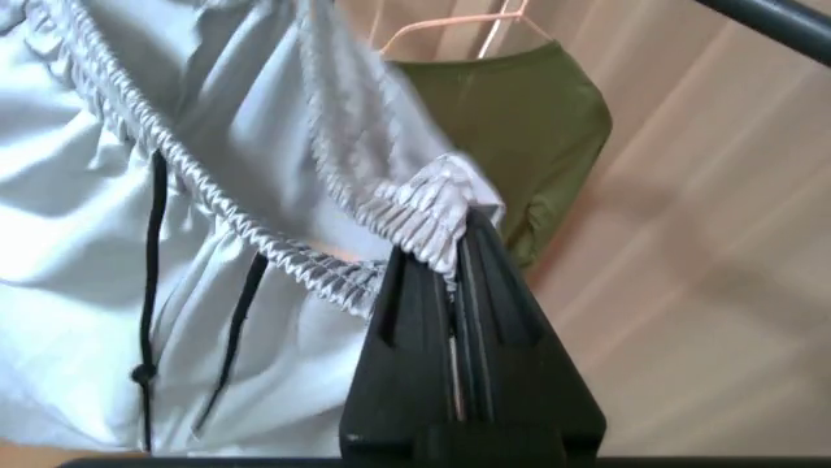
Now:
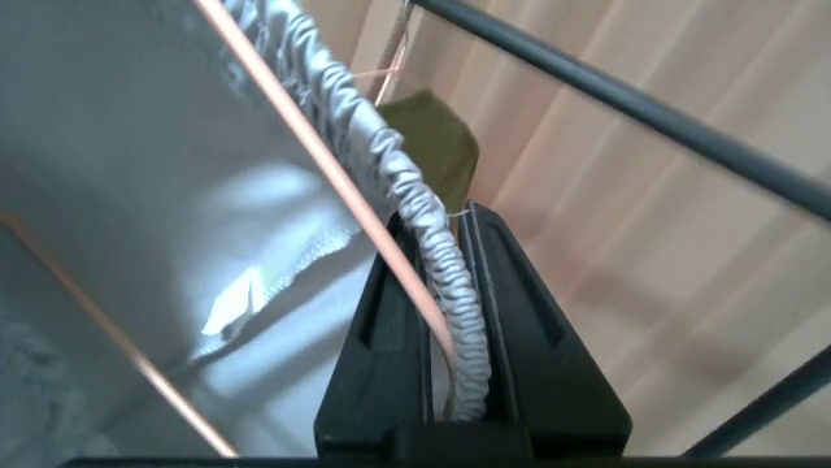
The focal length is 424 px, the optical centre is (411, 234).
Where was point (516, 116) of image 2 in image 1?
[653, 72]
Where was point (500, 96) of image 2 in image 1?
[636, 47]
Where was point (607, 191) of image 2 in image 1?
[763, 169]
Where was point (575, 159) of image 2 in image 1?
[726, 127]
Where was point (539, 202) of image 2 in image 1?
[668, 176]
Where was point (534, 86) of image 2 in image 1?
[684, 34]
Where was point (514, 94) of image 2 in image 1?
[656, 44]
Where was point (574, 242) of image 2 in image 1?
[707, 227]
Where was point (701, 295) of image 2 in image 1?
out of view
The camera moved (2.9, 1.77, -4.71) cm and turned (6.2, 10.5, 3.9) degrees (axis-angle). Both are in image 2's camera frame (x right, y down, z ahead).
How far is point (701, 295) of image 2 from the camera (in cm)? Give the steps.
Same point in image 1: out of view, so can't triangulate
Depth: about 61.5 cm
